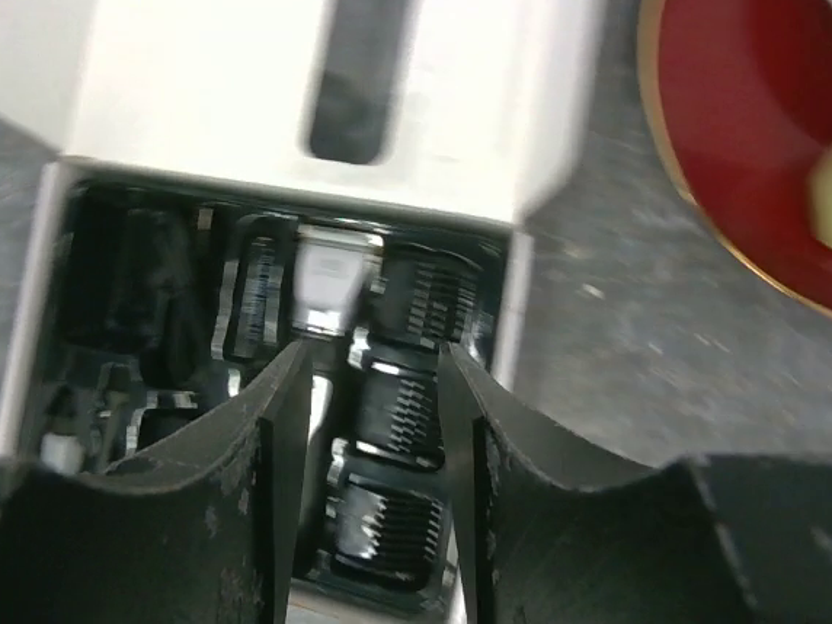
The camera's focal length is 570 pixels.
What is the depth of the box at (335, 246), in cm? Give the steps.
Real span ≈ 27.7 cm
Edges: (39, 190), (528, 284)
Span in the image = √((528 − 39)² + (284 − 190)²) = 498 px
Distance = focal length × real span / span in the image = 570 × 27.7 / 498 = 31.7 cm
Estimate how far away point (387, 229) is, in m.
0.30
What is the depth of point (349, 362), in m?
0.30
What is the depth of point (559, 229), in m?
0.33
